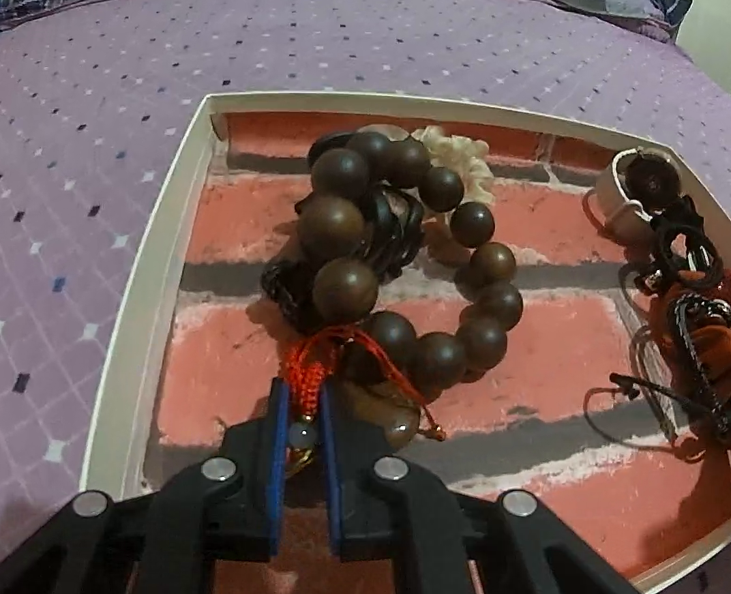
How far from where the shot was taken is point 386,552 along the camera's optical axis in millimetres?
66

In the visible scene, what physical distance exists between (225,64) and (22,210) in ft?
0.701

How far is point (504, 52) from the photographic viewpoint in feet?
1.306

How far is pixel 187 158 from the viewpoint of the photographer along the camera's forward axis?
166 mm

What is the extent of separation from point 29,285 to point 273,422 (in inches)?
5.73

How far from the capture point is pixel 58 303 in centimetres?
14.4

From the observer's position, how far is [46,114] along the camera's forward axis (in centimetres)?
25.3

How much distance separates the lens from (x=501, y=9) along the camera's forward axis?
58.4 centimetres

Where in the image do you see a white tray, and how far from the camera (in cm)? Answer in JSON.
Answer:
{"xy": [137, 295], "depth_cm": 11.7}

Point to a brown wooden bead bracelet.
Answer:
(345, 285)

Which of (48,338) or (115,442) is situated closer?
(115,442)

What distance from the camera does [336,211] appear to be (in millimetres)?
123

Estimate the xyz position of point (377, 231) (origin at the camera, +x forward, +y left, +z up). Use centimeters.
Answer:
(14.4, -0.4, 2.3)

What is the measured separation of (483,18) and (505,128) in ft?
1.403

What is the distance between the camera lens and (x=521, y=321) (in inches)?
6.55

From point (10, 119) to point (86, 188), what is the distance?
193 mm

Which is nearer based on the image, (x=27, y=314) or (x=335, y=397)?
(x=335, y=397)

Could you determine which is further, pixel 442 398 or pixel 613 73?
pixel 613 73

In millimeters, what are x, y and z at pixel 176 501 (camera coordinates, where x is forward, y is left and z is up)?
(63, 32, -37)
